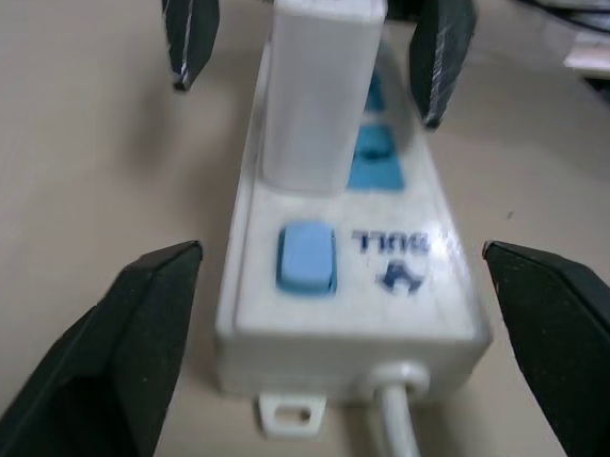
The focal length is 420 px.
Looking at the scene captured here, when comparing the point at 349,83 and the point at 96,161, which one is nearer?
the point at 349,83

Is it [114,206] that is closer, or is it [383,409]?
[383,409]

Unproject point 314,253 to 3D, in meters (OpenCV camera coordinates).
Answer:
(0.002, 0.006, 0.097)

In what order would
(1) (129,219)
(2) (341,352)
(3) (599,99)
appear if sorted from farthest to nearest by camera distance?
1. (3) (599,99)
2. (1) (129,219)
3. (2) (341,352)

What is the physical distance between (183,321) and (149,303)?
2.2cm

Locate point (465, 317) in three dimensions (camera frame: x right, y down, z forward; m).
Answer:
(0.035, 0.020, 0.092)

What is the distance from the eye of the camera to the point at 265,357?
0.302ft

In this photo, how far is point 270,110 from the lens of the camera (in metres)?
0.10

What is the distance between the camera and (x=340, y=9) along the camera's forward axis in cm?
8.4

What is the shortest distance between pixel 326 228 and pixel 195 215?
0.206 feet

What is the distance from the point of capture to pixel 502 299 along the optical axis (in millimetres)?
96

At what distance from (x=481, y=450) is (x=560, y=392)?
37 millimetres

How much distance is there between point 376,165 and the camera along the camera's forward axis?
0.12 m

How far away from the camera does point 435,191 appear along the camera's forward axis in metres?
0.12

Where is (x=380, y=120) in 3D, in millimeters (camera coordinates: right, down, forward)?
(25, -36, 139)

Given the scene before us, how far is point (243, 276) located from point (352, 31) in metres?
0.06

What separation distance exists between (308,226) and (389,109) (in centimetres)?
6.5

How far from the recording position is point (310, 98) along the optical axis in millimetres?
96

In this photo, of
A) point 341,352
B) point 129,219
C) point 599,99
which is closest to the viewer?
point 341,352

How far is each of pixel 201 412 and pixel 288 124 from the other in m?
0.07

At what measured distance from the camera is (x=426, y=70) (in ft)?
0.40

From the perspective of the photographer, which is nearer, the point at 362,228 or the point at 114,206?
the point at 362,228

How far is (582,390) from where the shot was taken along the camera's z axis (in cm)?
6.9
